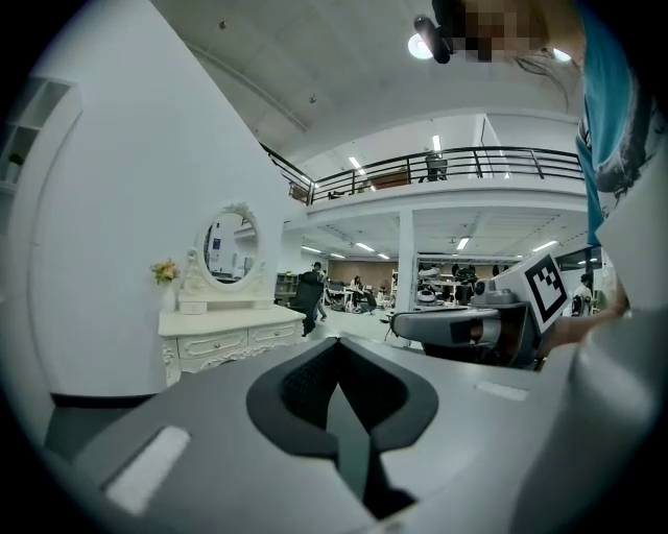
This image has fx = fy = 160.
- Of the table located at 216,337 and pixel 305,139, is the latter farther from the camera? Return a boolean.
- True
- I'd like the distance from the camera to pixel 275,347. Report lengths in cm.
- 98.3cm.
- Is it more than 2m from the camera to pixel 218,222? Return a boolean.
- False
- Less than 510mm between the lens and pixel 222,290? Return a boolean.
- False
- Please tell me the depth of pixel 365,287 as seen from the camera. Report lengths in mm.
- 6273mm.
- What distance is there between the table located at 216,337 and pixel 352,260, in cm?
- 575.7cm.
